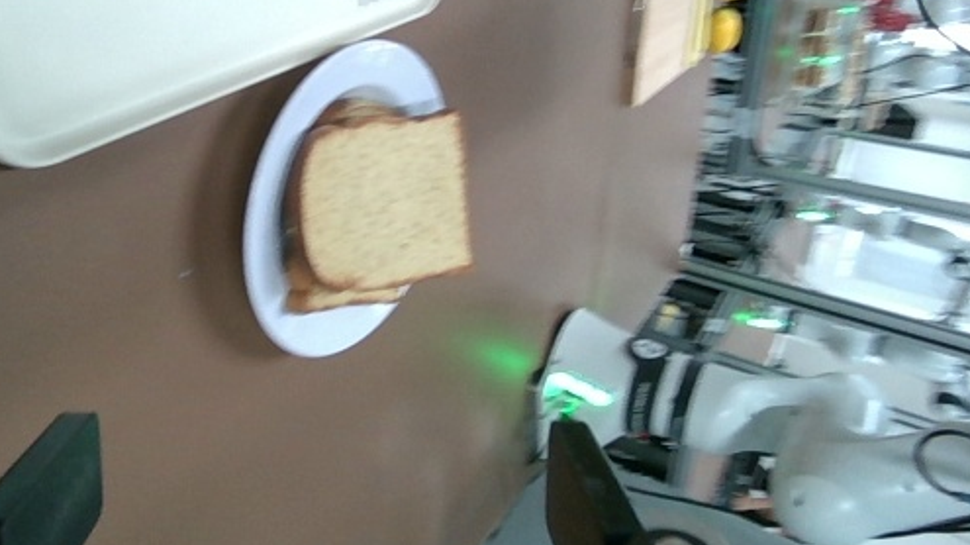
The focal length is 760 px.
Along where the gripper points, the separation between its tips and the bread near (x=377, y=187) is 321 millimeters.
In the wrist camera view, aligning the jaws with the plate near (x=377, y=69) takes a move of 13 millimeters to the right and 100 millimeters up.
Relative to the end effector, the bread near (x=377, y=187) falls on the right.
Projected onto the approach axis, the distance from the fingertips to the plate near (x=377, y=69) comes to 358 millimeters.
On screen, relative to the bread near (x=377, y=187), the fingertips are lower.
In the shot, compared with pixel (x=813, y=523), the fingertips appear higher.
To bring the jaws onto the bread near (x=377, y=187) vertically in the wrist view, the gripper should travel 24 millimeters up.
